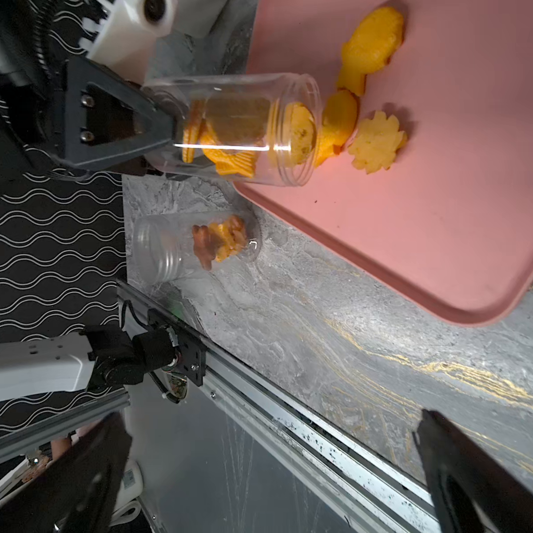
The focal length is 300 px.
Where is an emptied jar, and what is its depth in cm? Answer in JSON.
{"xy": [248, 121], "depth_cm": 17.7}
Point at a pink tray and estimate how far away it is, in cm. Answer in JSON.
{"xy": [518, 87], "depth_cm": 17.9}
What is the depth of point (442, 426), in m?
0.087
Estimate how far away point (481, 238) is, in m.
0.200
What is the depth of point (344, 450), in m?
0.308
